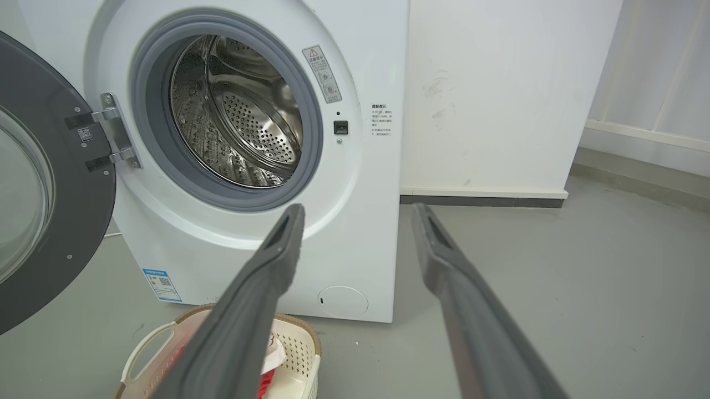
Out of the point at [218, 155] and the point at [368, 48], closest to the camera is the point at [368, 48].
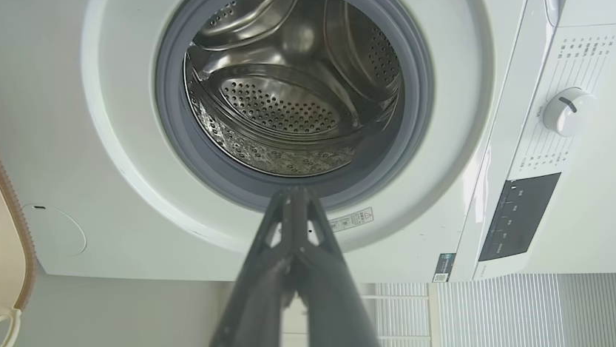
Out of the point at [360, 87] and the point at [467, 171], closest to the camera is the point at [467, 171].
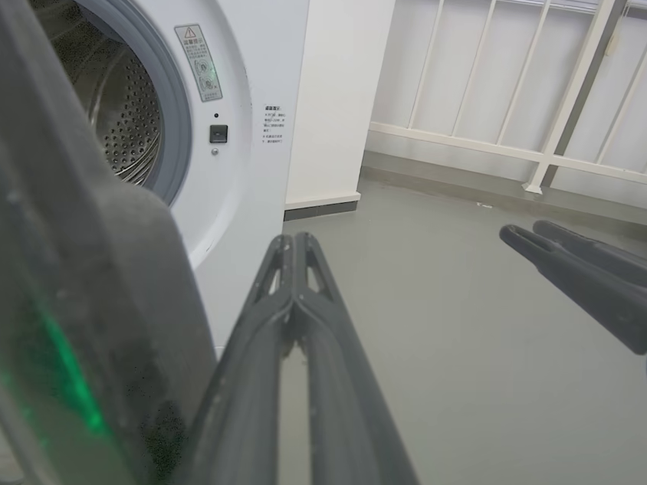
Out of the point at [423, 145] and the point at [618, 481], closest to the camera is the point at [618, 481].
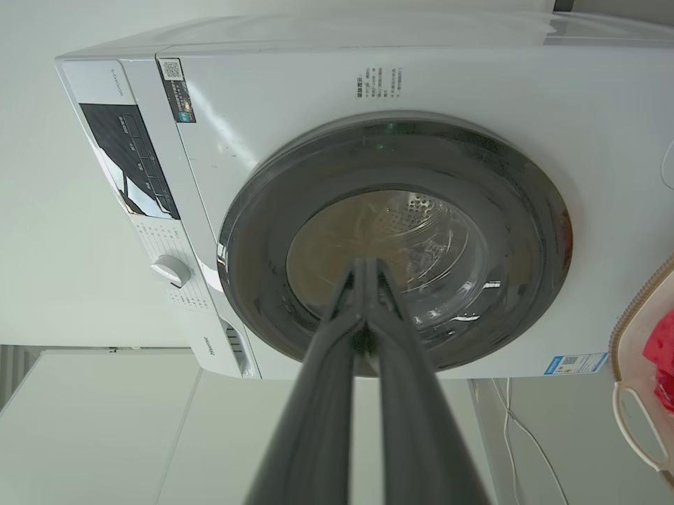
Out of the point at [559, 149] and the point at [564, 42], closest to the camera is the point at [564, 42].
